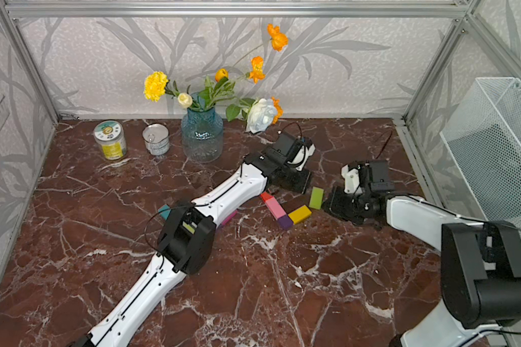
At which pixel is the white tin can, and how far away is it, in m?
(156, 137), 1.105 m
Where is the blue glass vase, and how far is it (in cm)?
(203, 131), 104.9 cm
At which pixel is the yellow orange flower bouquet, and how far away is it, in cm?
(259, 115), 85.3 cm
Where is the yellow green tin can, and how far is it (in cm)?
(110, 135), 107.0 cm
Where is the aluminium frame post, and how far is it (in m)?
(30, 61), 1.068 m
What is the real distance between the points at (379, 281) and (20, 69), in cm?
111.5
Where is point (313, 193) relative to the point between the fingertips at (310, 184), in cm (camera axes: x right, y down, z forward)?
0.7, 2.5, -0.4
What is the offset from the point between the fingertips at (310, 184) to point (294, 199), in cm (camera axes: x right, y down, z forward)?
-4.4, 4.1, 0.0
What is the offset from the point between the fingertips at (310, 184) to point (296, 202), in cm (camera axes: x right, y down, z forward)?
-3.8, 5.0, -0.7
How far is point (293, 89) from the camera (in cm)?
119.7
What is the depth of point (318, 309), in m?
0.846
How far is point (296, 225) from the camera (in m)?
0.982
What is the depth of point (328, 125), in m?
1.219
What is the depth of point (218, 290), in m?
0.877
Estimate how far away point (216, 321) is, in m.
0.832
